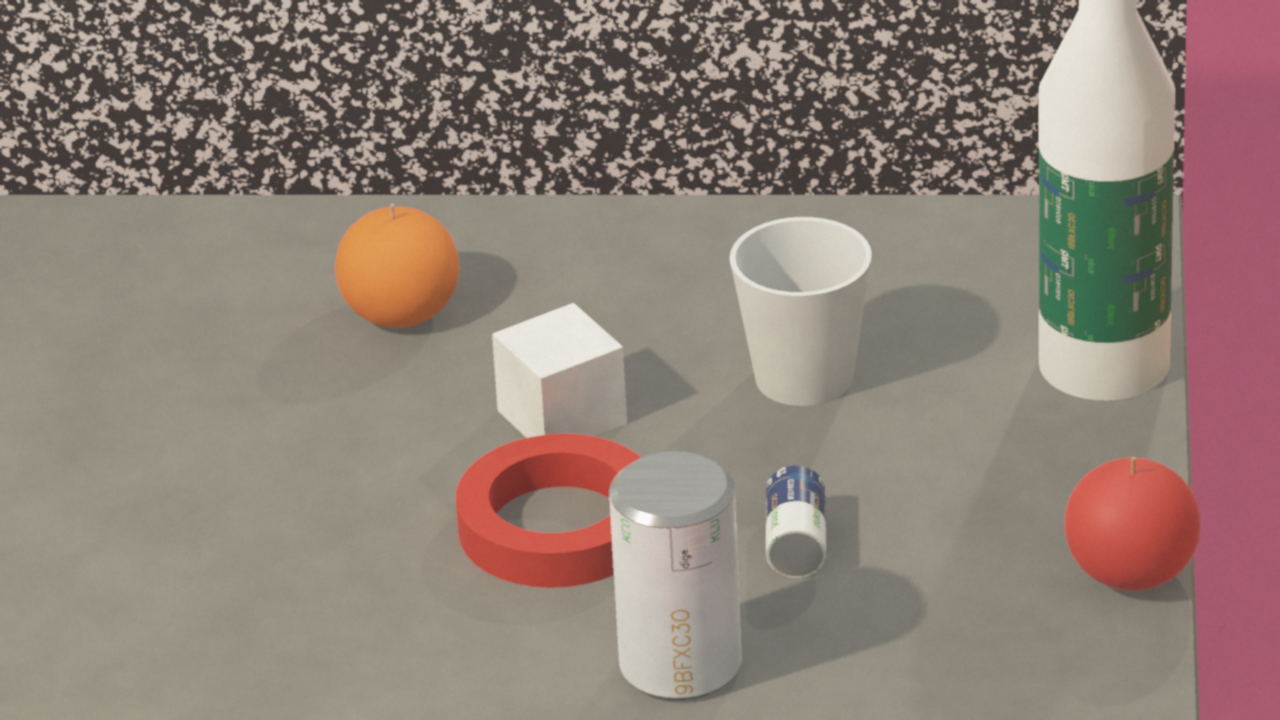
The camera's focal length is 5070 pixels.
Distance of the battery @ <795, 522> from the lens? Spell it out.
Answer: Two hundred seventy-eight centimetres
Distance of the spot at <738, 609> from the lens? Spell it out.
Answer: Two hundred seventy centimetres
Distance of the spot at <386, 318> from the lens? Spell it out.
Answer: Two hundred ninety-eight centimetres
